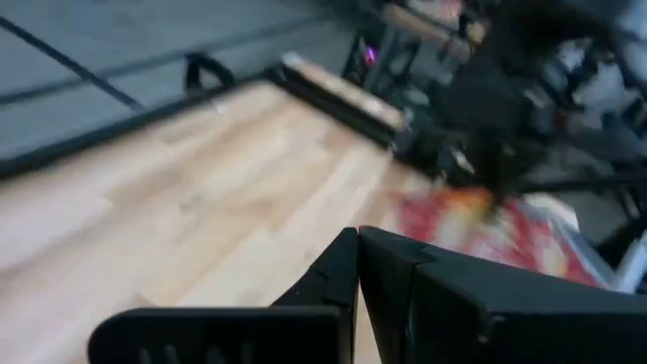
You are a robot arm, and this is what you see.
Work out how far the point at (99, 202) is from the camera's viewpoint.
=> 38.2 cm.
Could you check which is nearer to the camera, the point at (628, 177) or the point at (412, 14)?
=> The point at (628, 177).
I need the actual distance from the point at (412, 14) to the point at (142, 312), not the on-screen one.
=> 283.0 cm.
